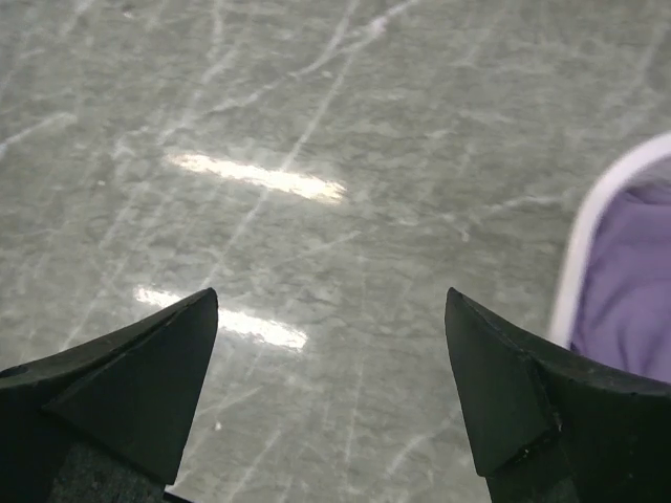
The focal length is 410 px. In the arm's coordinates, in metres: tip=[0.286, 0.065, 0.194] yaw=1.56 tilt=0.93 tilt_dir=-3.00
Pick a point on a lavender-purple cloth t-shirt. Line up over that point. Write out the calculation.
Lavender-purple cloth t-shirt: pixel (633, 283)
Spot straight below the gripper: (385, 281)
Gap right in the picture ≈ 0.172 m
Gap up in the picture ≈ 0.000 m
Picture right, in the arm's axes = (cos(yaw), sin(yaw)) = (cos(1.56), sin(1.56)) = (0.011, 1.000)
Picture up, in the arm's axes = (-sin(yaw), cos(yaw)) = (-1.000, 0.011)
Move = gap right × picture right + gap up × picture up = 0.172 × (0.011, 1.000) + 0.000 × (-1.000, 0.011) = (0.002, 0.172) m
Target = tip + move = (0.286, 0.065) + (0.002, 0.172) = (0.288, 0.237) m
Length of the move = √(0.002² + 0.172²) = 0.172 m
Lined up before the move (within 0.02 m)? 0.172 ≥ 0.02, so no
